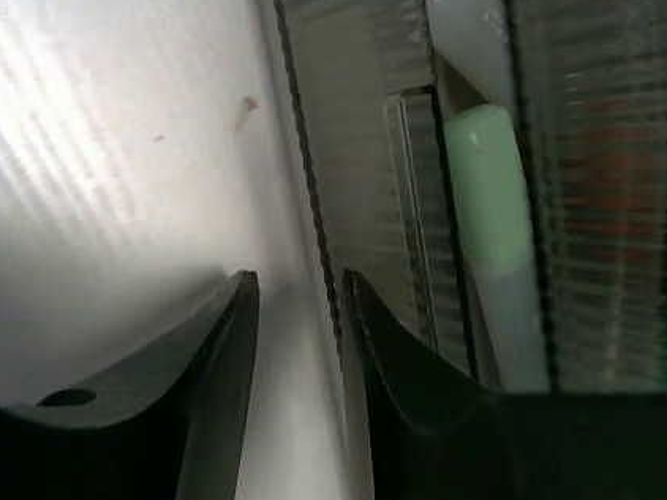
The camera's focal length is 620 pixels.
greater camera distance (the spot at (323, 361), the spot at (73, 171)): The spot at (323, 361).
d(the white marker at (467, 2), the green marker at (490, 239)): 46 millimetres.
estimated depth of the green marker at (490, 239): 123 millimetres.
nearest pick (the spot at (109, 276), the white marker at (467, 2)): The white marker at (467, 2).
